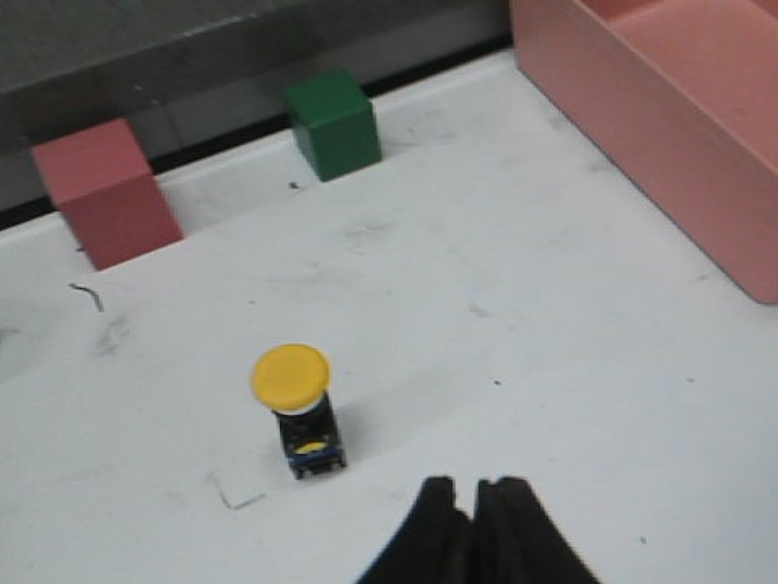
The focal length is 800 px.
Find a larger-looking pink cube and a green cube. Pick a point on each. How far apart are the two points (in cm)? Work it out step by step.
Larger-looking pink cube: pixel (98, 178), depth ~ 48.1 cm
Green cube: pixel (332, 114), depth ~ 53.2 cm
Difference in the image plane ~ 14.1 cm
Depth difference = 53.2 - 48.1 = 5.1 cm
Distance = sqrt(difference in the image plane**2 + depth difference**2) = sqrt(14.1**2 + 5.1**2) = 15.0 cm
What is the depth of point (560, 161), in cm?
57.1
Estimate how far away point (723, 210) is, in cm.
47.6
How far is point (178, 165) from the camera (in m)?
0.58
